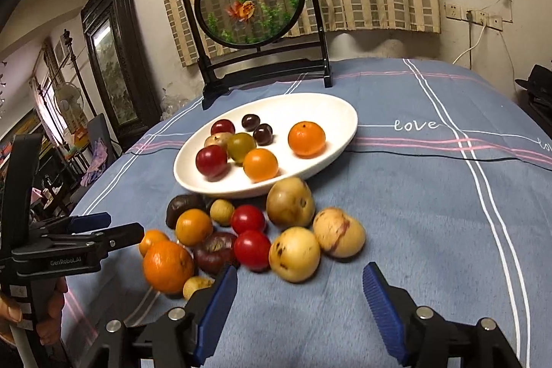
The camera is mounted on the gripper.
Compared with the small tan fruit at (339, 234), which side is the orange at (168, 263) on in the image, left or right?
Answer: Left.
With the white plate at (337, 117) as the destination, does the small tan fruit at (339, 234) travel closer to the camera or farther from the camera?
Answer: Farther.
Toward the white plate at (337, 117): must the orange at (168, 263) shift left or right in the frame?
Answer: Right.
